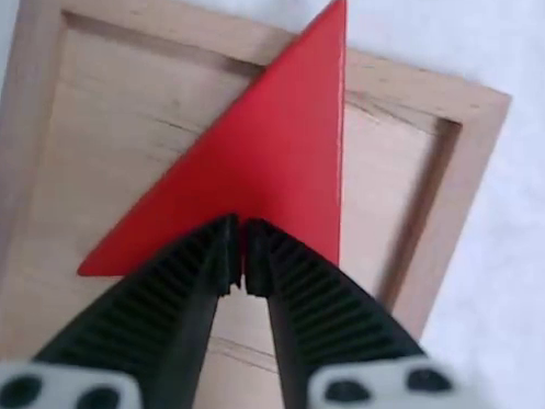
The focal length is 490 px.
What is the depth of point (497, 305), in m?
0.14
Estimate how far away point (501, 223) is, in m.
0.13
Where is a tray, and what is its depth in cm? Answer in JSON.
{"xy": [38, 57], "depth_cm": 12.5}
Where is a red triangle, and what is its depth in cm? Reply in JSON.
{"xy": [263, 144], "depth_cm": 12.3}
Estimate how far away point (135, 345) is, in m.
0.08
